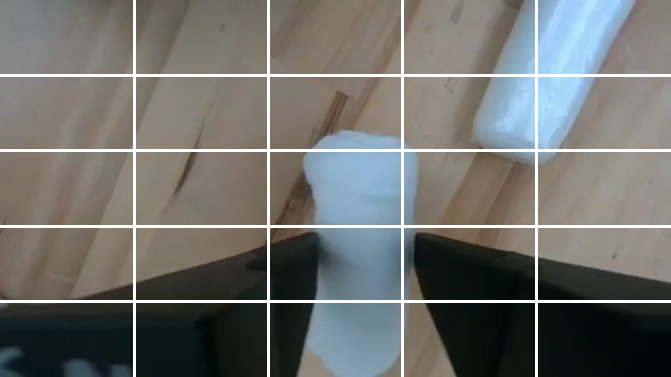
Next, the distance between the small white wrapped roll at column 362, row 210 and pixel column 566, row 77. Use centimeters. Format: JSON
{"estimate_cm": 7.7}
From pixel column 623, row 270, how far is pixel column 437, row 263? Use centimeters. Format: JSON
{"estimate_cm": 9.4}
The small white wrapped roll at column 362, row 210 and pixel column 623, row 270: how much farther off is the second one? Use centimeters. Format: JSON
{"estimate_cm": 2.3}
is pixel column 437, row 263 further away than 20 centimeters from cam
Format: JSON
{"estimate": false}
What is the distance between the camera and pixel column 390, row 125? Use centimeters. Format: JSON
{"estimate_cm": 13.0}
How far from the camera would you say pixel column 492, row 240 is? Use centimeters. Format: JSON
{"estimate_cm": 13.5}
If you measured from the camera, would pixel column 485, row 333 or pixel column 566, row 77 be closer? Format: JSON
{"estimate": "pixel column 485, row 333"}
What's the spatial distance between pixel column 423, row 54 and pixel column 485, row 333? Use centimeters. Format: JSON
{"estimate_cm": 9.7}
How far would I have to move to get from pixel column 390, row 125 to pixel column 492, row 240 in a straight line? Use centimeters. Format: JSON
{"estimate_cm": 6.1}
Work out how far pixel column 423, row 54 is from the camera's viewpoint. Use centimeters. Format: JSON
{"estimate_cm": 12.6}
